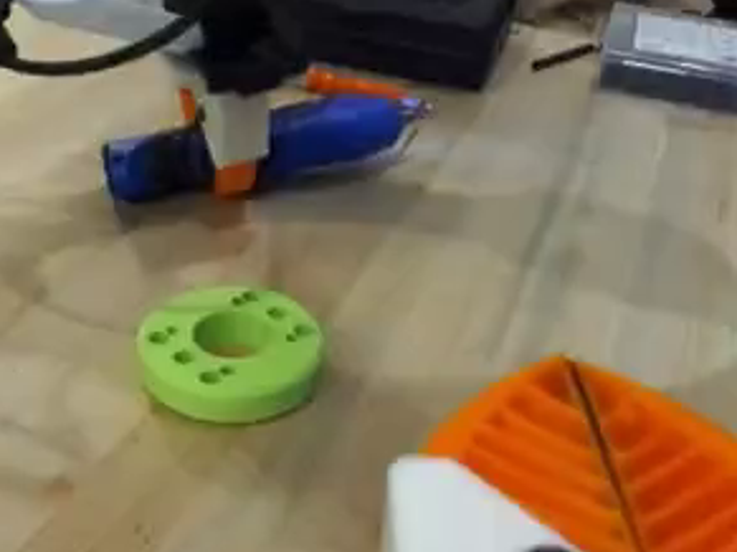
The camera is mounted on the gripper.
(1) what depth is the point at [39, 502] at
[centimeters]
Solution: It's roughly 36.2 centimeters from the lens.
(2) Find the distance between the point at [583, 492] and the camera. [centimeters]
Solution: Its depth is about 13.5 centimeters.
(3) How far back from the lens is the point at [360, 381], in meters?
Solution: 0.449 meters or so.
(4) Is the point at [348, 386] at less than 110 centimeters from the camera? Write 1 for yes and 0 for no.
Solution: 1
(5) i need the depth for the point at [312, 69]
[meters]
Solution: It's roughly 0.795 meters from the lens.
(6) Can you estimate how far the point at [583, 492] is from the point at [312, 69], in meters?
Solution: About 0.695 meters apart.
